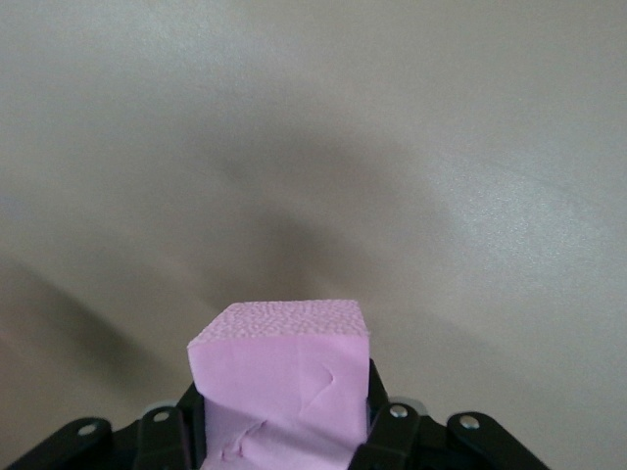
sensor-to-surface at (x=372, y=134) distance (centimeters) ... 24.2
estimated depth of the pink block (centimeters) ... 12.2
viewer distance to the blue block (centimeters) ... no blue block visible
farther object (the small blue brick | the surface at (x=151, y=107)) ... no small blue brick in this image
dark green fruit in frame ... nope
